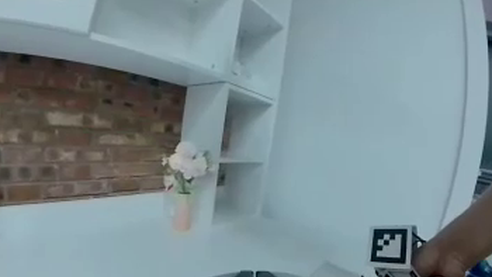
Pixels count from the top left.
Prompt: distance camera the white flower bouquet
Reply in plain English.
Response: 0.577 m.

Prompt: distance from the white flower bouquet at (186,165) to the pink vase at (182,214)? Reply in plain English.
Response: Just about 0.194 m.

